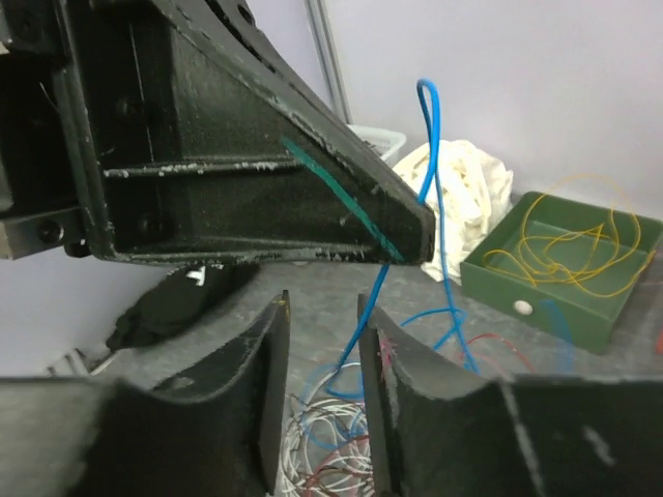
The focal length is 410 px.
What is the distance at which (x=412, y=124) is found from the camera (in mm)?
837

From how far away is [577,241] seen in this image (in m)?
0.598

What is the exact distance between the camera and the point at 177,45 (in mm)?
98

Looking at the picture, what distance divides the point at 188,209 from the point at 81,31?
0.047 m

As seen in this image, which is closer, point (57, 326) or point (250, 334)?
point (250, 334)

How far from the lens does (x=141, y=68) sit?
0.104 meters

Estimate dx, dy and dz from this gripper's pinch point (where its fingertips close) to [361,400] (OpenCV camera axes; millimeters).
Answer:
(41, 168, 356)

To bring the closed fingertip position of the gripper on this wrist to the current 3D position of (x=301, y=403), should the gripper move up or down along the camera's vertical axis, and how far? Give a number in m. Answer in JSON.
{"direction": "down", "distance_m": 0.178}

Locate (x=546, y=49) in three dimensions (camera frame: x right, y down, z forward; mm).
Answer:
(312, -288, 577)

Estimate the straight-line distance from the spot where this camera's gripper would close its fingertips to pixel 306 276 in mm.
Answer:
555

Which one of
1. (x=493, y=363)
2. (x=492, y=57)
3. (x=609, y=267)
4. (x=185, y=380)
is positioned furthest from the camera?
(x=492, y=57)

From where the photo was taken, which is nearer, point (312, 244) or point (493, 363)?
point (312, 244)

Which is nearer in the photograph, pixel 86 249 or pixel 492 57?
pixel 86 249

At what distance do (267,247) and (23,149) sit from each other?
0.210ft

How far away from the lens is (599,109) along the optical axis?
577mm

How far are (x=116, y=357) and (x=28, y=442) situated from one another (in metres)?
0.742

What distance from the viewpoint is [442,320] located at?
1.843 feet

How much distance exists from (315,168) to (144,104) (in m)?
0.051

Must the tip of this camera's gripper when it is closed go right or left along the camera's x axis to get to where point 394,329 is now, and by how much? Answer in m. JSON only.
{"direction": "right", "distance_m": 0.019}

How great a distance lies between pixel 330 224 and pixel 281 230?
14mm

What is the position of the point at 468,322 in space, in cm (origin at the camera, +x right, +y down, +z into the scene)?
(18.9, 9.9, 55.0)

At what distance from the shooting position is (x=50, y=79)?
97mm

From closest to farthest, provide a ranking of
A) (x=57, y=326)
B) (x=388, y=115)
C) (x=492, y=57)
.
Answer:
(x=492, y=57), (x=57, y=326), (x=388, y=115)

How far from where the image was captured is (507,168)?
743 mm

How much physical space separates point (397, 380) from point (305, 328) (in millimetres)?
553

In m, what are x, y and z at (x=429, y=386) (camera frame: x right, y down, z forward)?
(0.017, 0.024, 0.070)

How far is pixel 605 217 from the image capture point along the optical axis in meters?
0.569
